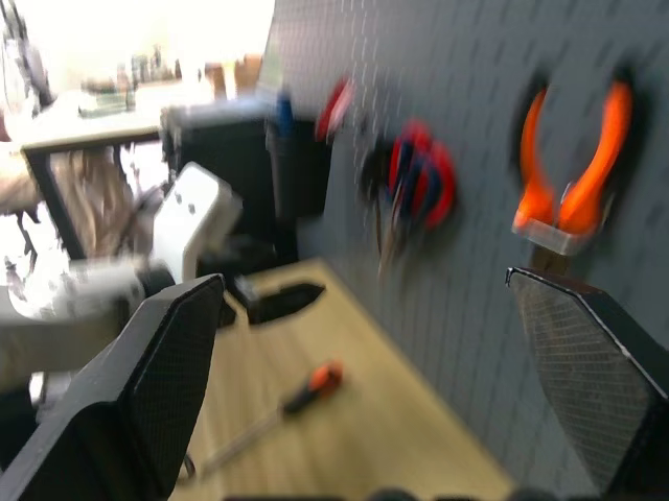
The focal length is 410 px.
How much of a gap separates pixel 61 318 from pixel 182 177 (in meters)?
0.110

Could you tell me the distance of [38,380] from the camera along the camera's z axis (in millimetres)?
232

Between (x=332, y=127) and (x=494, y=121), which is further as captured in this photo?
(x=332, y=127)

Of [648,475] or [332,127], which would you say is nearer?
[648,475]

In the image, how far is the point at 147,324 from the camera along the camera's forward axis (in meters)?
0.074

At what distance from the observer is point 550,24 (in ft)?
0.750

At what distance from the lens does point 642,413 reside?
0.204 ft

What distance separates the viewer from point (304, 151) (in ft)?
1.447

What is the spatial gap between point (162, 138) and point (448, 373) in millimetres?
699

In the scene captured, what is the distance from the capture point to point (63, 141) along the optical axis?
3.365 feet

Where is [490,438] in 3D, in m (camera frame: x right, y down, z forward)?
(0.147, 0.172, 0.376)

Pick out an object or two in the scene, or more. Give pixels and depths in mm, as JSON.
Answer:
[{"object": "short screwdriver", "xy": [287, 401], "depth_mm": 446}]

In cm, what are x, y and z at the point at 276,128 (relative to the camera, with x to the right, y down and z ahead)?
(-5.9, -13.5, 45.2)

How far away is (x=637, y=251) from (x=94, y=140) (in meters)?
1.182

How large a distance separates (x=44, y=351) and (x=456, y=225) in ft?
0.988

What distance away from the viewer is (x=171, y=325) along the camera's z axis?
0.246 ft

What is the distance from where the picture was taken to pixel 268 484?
38.2 centimetres

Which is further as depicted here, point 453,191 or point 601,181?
point 453,191
